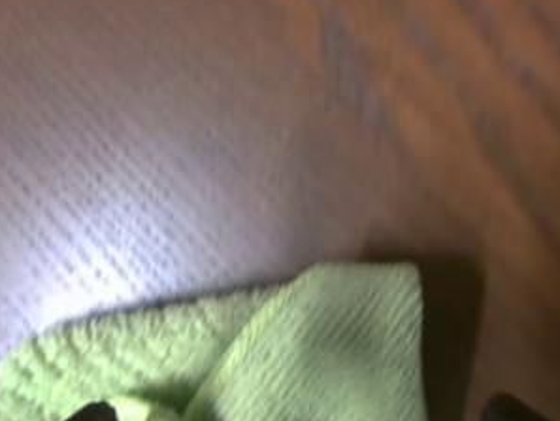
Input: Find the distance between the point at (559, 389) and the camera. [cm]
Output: ~14.6cm
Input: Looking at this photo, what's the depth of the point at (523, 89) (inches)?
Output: ~5.8in
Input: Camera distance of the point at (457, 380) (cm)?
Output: ~15.2cm
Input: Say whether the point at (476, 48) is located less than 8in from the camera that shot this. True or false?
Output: true
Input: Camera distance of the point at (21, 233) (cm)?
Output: ~17.8cm
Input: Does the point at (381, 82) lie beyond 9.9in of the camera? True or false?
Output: false
